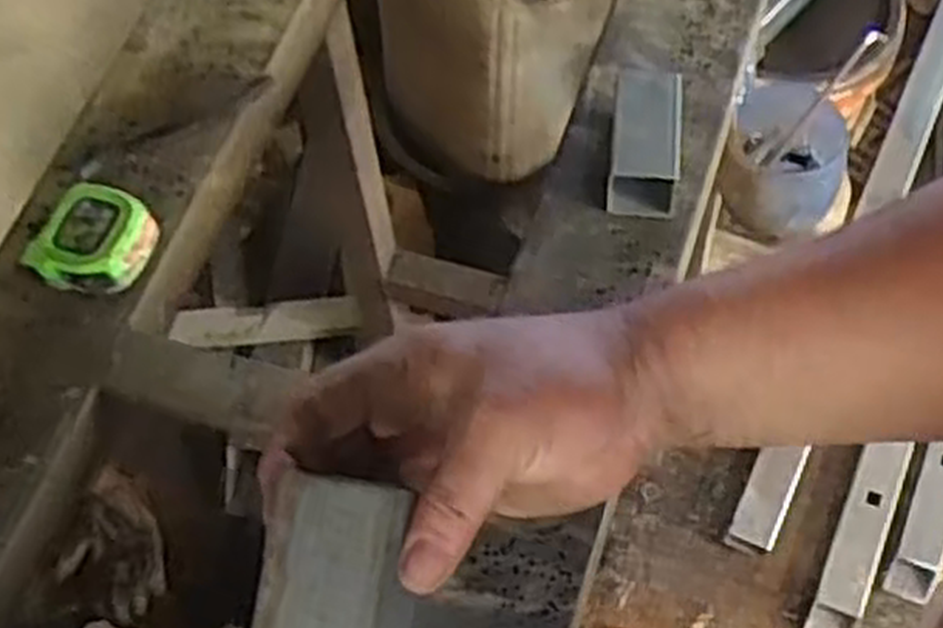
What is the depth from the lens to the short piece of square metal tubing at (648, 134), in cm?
70.2
